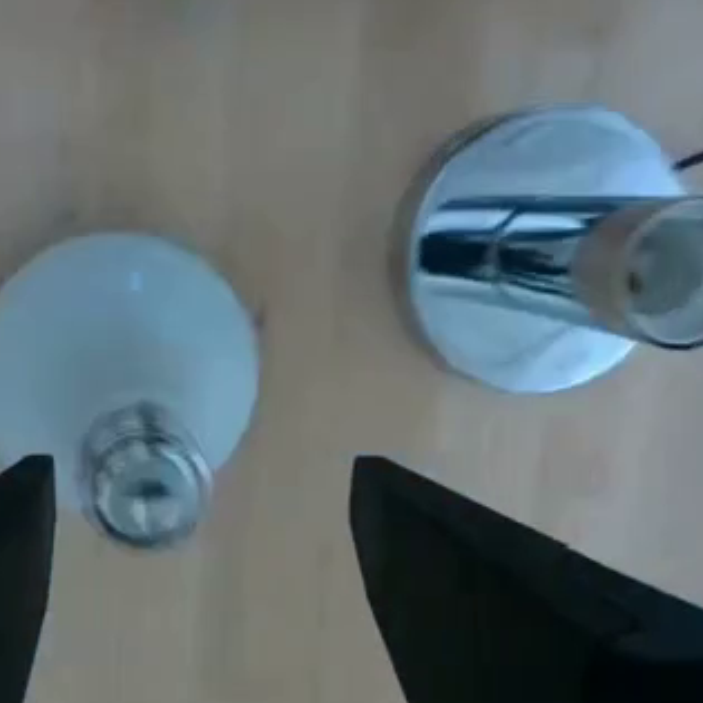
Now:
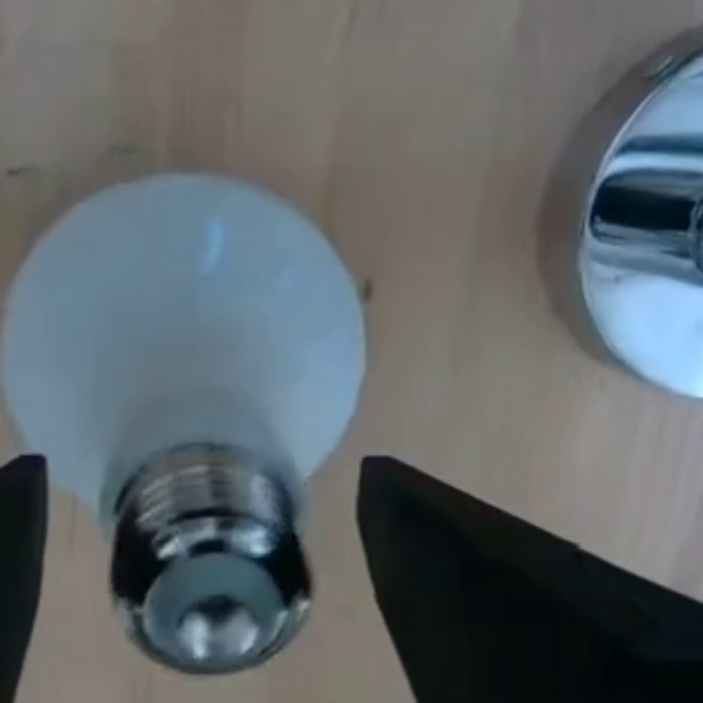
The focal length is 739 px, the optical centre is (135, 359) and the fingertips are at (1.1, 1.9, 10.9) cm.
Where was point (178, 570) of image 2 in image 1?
[122, 474]
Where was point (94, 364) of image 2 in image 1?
[48, 373]
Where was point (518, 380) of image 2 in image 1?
[383, 387]
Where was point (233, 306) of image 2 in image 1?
[150, 324]
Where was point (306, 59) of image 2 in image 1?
[200, 146]
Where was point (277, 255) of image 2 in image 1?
[186, 289]
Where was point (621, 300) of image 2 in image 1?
[449, 319]
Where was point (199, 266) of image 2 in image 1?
[124, 296]
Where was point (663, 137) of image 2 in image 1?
[464, 197]
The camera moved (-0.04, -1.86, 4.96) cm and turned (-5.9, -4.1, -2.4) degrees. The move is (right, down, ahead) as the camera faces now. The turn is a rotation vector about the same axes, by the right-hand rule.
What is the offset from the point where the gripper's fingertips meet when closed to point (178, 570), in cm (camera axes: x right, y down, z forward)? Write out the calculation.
Same point in image 1: (122, 474)
Lens distortion: small
With the camera's turn undone = (122, 474) rotated by (5.9, 4.1, 2.4) degrees = (172, 398)
Disparity in y = 398 − 570 = -172 px
Pixels from centre = 398 − 359 = 39 px
Depth = (focal length × move down − pixels from centre × move ahead) ÷ disparity = (739 × (-1.86) − 39 × 4.96) ÷ (-172) = (-1374.54 − 193.44) ÷ (-172) = -1567.98 ÷ (-172) = 9.1 cm
Right of the camera = (x − centre x) × depth ÷ focal length = (178 − 135) × 9.1 ÷ 739 = 0.5 cm
Down from the camera = (y − centre y) × depth ÷ focal length = (570 − 359) × 9.1 ÷ 739 = 2.6 cm
From the fingertips = (right, down, depth) − fingertips = (0.5, 2.6, 9.1) − (1.1, 1.9, 10.9) = (-0.6, 0.7, -1.8) cm
Between the fingers? yes
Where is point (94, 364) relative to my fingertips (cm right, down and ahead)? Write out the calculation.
Same point in image 1: (48, 373)
Lens distortion: small
With the camera's turn undone = (48, 373) rotated by (5.9, 4.1, 2.4) degrees = (102, 294)
Disparity in y = 294 − 364 = -70 px
Pixels from centre = 294 − 359 = -65 px
Depth = (focal length × move down − pixels from centre × move ahead) ÷ disparity = (739 × (-1.86) − (-65) × 4.96) ÷ (-70) = (-1374.54 − (-322.4)) ÷ (-70) = -1052.14 ÷ (-70) = 15.0 cm
Right of the camera = (x − centre x) × depth ÷ focal length = (94 − 135) × 15.0 ÷ 739 = -0.8 cm
Down from the camera = (y − centre y) × depth ÷ focal length = (364 − 359) × 15.0 ÷ 739 = 0.1 cm
From the fingertips = (right, down, depth) − fingertips = (-0.8, 0.1, 15.0) − (1.1, 1.9, 10.9) = (-1.9, -1.8, 4.1) cm
Between the fingers? no
